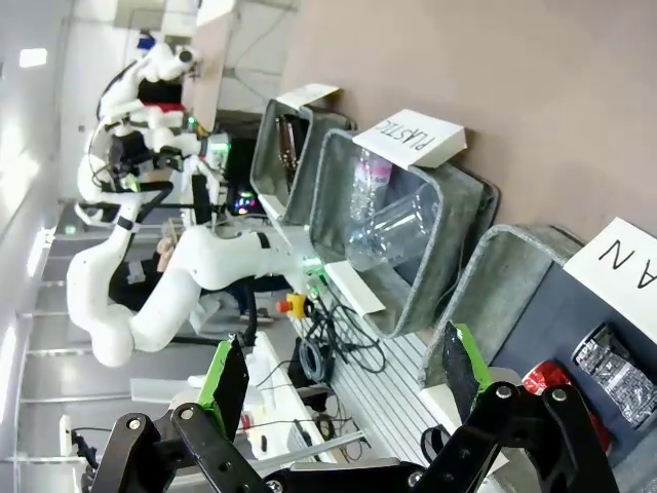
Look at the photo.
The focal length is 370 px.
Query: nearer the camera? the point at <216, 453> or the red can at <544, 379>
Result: The point at <216, 453>.
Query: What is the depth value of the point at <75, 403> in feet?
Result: 7.9 ft.
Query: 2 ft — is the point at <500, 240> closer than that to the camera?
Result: Yes.
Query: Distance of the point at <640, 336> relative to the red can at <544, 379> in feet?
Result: 0.4 ft.
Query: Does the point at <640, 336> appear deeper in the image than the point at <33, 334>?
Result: No.
